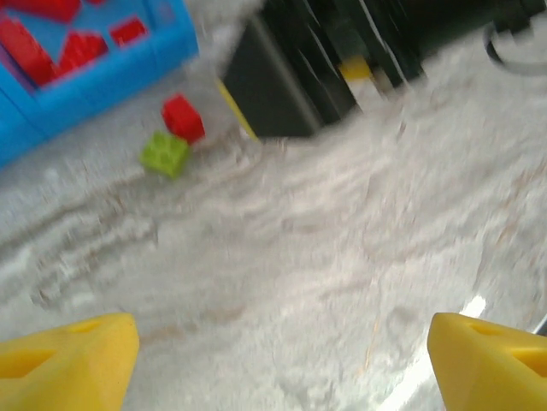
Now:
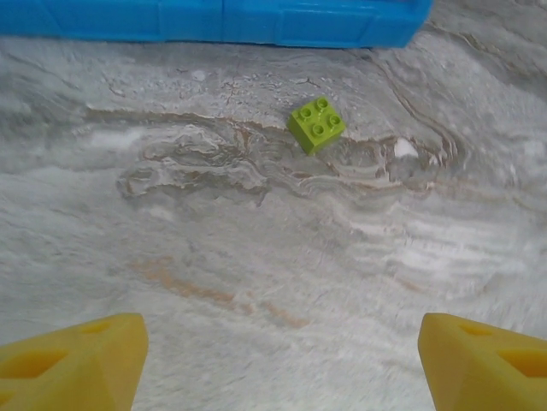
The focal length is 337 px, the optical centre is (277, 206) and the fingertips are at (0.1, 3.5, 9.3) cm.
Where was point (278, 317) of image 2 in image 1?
[219, 317]
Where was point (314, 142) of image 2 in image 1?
[168, 169]
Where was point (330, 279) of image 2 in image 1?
[244, 263]
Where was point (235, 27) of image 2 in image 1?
[49, 123]
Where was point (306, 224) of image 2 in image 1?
[202, 234]
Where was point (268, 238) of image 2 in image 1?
[178, 263]
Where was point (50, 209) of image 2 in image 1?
out of view
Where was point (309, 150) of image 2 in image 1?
[171, 176]
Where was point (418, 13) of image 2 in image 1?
[183, 23]
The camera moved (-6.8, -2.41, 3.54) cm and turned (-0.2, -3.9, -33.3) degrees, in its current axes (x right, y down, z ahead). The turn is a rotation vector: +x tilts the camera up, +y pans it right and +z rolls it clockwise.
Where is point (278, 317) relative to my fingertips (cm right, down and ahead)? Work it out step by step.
In image 1: (219, 317)
Lens distortion: small
Without the rotation = (219, 317) rotated by (0.2, 3.9, 33.3) degrees = (191, 271)
Parallax in x = 191 - 278 = -87 px
Pixels from centre = 191 - 277 = -86 px
Depth = (focal length * move right - pixels from centre * move ahead) / parallax = (337 * (-6.8) - (-86) * 3.54) / (-87) = (-2291.6 - (-304.44)) / (-87) = -1987.16 / (-87) = 22.8 cm
Right of the camera = (x - centre x) * depth / focal length = (278 - 277) * 22.8 / 337 = 0.1 cm
Down from the camera = (y - centre y) * depth / focal length = (317 - 206) * 22.8 / 337 = 7.5 cm
Offset = (right, down, depth) - fingertips = (0.1, 7.5, 22.8) - (0.1, 3.5, 9.3) = (0.0, 4.0, 13.5) cm
If I closed now, would that point be between the fingertips? no
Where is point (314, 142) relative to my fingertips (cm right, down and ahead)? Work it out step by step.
In image 1: (168, 169)
Lens distortion: small
Without the rotation = (168, 169) rotated by (0.2, 3.9, 33.3) degrees = (229, 122)
Parallax in x = 229 - 314 = -85 px
Pixels from centre = 229 - 277 = -48 px
Depth = (focal length * move right - pixels from centre * move ahead) / parallax = (337 * (-6.8) - (-48) * 3.54) / (-85) = (-2291.6 - (-169.92)) / (-85) = -2121.68 / (-85) = 25.0 cm
Right of the camera = (x - centre x) * depth / focal length = (314 - 277) * 25.0 / 337 = 2.7 cm
Down from the camera = (y - centre y) * depth / focal length = (142 - 206) * 25.0 / 337 = -4.7 cm
Offset = (right, down, depth) - fingertips = (2.7, -4.7, 25.0) - (0.1, 3.5, 9.3) = (2.6, -8.2, 15.7) cm
If I closed now, would that point be between the fingertips? no
